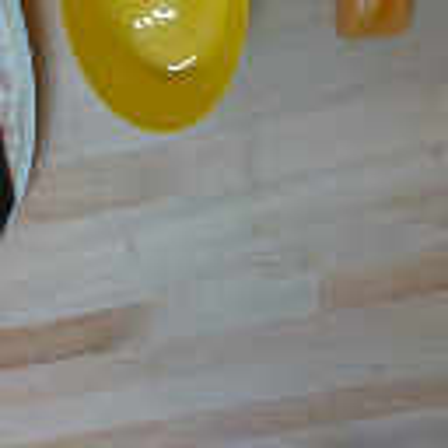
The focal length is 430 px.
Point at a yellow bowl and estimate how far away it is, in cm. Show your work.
Position in the image: (155, 57)
Edges: (78, 66), (236, 66)
Size in pixels = 236 − 78 = 158 px
Real size ≈ 10.8 cm
Depth = focal length × real size ÷ size in pixels = 430 × 10.8 ÷ 158 = 29.4 cm
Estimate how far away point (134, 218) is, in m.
0.37
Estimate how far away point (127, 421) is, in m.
0.45
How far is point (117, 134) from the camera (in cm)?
34.1
